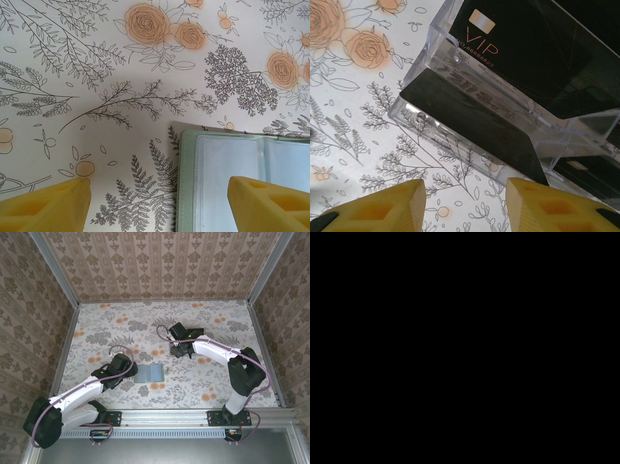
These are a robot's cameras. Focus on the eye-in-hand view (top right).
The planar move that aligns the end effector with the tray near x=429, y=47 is 27 millimetres left and 48 millimetres up.
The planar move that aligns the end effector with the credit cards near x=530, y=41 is 28 millimetres right and 61 millimetres up.
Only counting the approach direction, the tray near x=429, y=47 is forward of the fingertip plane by 93 millimetres.
